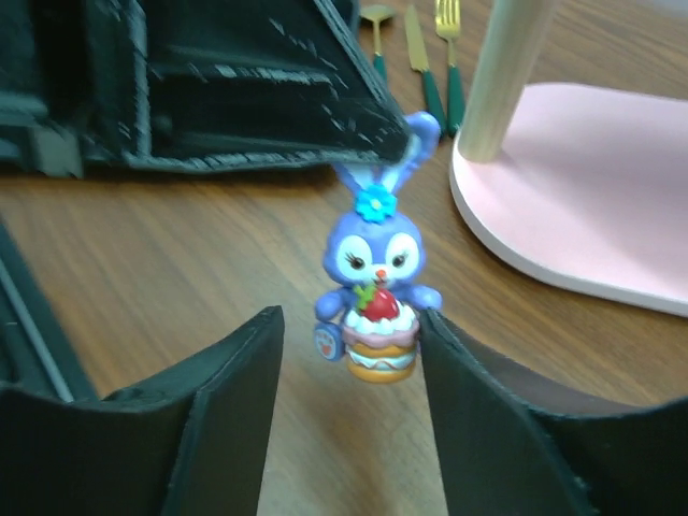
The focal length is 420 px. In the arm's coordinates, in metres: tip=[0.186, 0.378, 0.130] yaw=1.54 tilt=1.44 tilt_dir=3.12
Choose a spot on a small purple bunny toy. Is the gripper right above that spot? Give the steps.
Small purple bunny toy: at (373, 257)
Where the gripper would land: (348, 315)
Offset right in the picture: about 0.009 m
Offset up in the picture: about 0.012 m
Picture right, in the arm's axes = (cos(yaw), sin(yaw)) = (cos(1.54), sin(1.54)) = (0.031, 1.000)
Picture up, in the arm's axes = (-sin(yaw), cos(yaw)) = (-1.000, 0.031)
Move = offset right * picture right + offset up * picture up = 0.009 * (0.031, 1.000) + 0.012 * (-1.000, 0.031) = (-0.012, 0.009) m
Target = tip + move = (0.186, 0.378) + (-0.012, 0.009) = (0.174, 0.387) m
Distance to move = sqrt((-0.012)^2 + 0.009^2) = 0.015 m
Lined up (within 0.02 m)? 0.015 < 0.02, so yes
